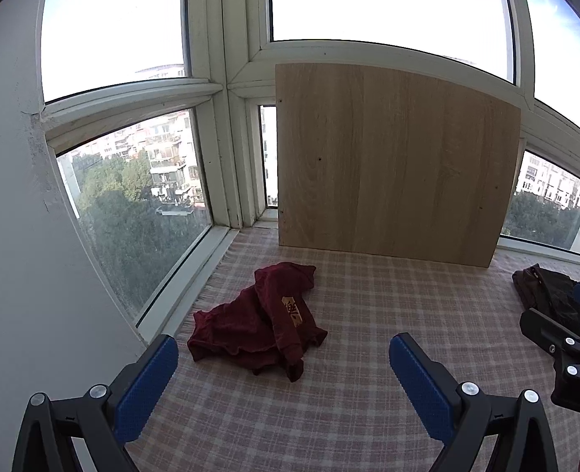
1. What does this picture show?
A robot gripper with blue pads is above a flat surface with a crumpled cloth on it, with an upright wooden board and windows behind.
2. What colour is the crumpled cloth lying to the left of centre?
The cloth is dark red.
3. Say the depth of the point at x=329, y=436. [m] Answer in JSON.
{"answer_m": 0.250}
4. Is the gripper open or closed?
It is open.
